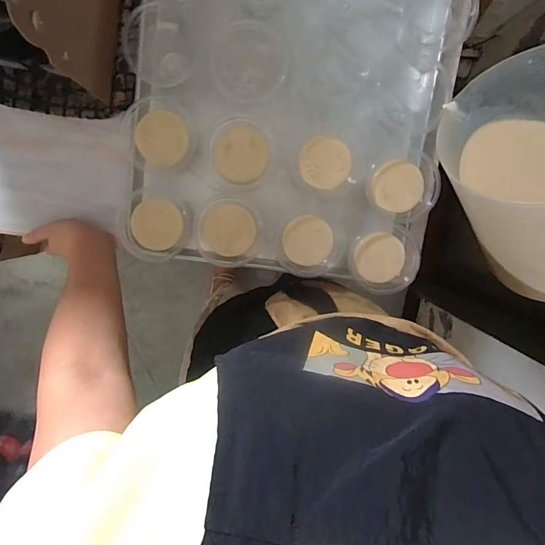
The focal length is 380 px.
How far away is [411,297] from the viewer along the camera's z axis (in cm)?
136.3

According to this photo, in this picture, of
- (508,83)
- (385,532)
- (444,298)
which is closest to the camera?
(385,532)

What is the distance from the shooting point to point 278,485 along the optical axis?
0.700 feet

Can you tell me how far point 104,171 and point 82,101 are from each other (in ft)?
0.315

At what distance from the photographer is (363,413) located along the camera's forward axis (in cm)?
25.7

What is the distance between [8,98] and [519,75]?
2.086 feet

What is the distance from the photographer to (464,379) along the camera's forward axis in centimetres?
29.0

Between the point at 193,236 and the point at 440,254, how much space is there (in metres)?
1.015

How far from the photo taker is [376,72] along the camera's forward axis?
53.4 cm

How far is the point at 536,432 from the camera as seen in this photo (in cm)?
24.7

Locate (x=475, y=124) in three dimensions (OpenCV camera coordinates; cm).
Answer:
(23.4, -17.1, 43.7)

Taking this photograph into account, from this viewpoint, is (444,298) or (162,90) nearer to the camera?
(162,90)

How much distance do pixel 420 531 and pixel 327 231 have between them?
361 mm

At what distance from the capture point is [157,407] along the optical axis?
271 mm

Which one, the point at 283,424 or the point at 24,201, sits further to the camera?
the point at 24,201

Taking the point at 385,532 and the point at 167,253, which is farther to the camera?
the point at 167,253

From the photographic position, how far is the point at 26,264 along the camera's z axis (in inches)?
54.16

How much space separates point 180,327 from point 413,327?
1023 millimetres

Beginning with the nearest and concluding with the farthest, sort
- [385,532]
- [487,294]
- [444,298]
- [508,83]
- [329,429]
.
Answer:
[385,532], [329,429], [508,83], [487,294], [444,298]

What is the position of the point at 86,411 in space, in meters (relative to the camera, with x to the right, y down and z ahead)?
(-0.157, 0.117, 0.318)

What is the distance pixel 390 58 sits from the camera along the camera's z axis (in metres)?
0.530

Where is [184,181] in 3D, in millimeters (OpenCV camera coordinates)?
(-130, -135, 551)

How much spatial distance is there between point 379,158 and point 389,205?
0.317ft
